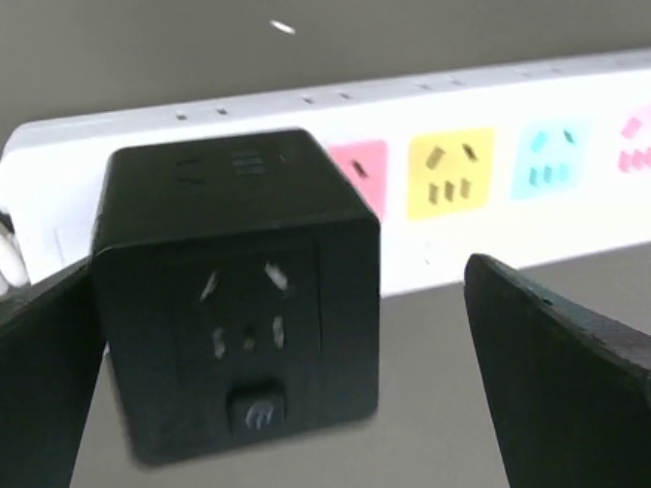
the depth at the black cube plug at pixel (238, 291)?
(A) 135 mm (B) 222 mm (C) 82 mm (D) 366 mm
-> A
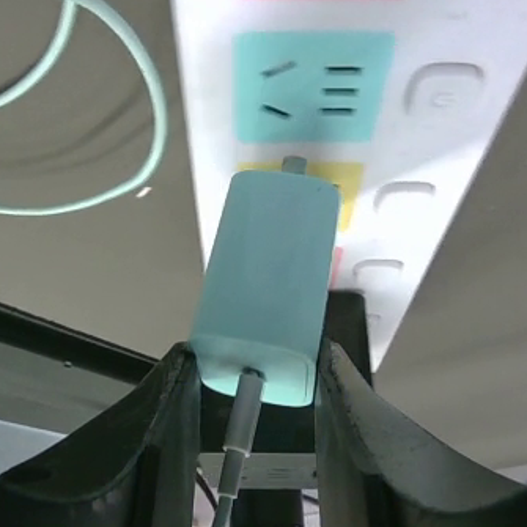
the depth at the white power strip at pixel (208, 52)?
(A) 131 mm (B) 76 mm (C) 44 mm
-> A
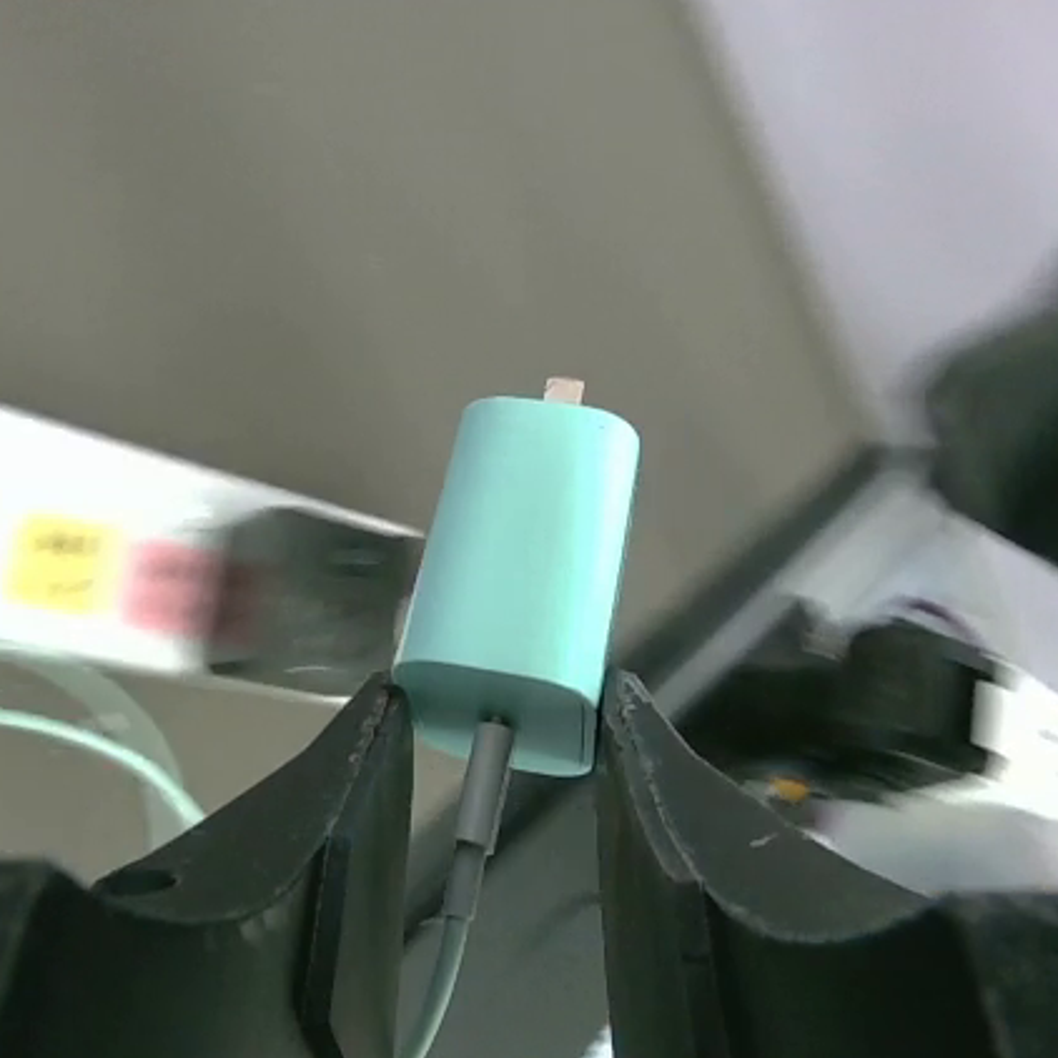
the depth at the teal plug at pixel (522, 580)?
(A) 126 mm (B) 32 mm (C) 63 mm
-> A
